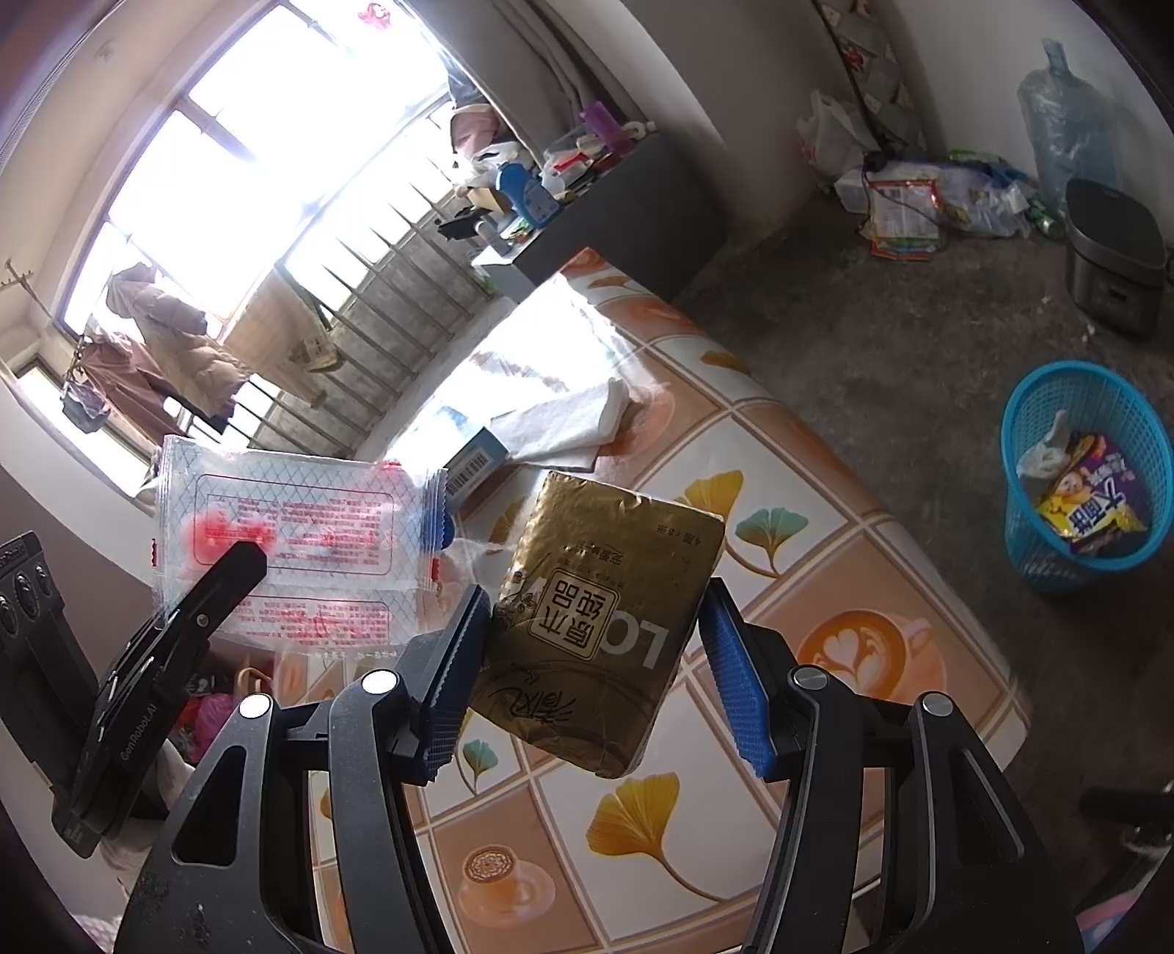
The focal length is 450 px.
(1) Give the position of the gold tissue pack in the camera frame (x right, y forward, z up), in m.
Solution: (0.001, 0.107, -0.035)
